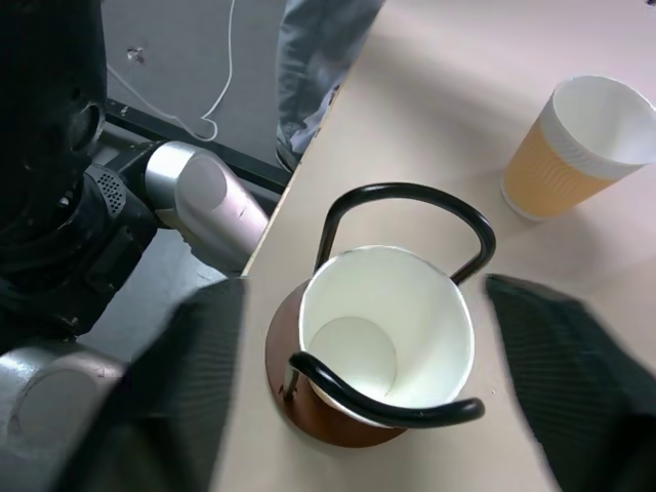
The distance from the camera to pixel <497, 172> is 0.335 m.
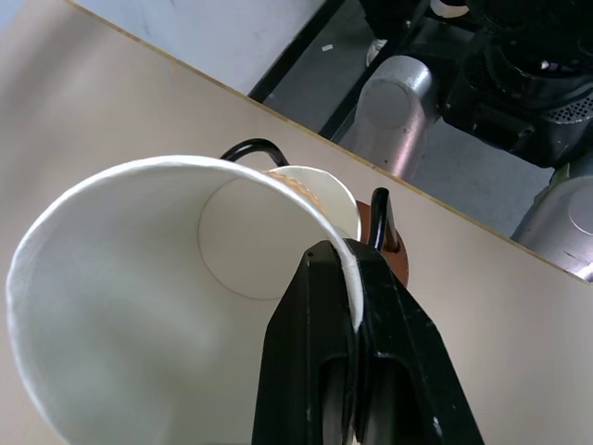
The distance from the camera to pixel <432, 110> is 0.451 m.
